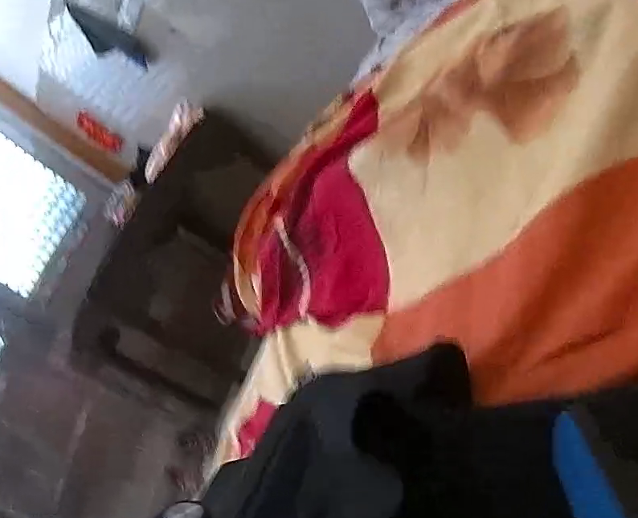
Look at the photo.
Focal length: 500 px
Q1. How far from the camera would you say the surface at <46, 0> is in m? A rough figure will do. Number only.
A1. 1.7

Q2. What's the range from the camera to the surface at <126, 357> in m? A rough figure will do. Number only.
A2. 2.2

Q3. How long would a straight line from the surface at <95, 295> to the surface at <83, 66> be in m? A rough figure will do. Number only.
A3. 1.1

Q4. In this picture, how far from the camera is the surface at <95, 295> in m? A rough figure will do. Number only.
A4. 1.5

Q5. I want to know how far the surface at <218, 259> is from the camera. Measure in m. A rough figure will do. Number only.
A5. 2.6

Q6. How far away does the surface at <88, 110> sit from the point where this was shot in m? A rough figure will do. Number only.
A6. 2.2

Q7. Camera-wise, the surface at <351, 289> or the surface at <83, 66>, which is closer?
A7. surface at <351, 289>

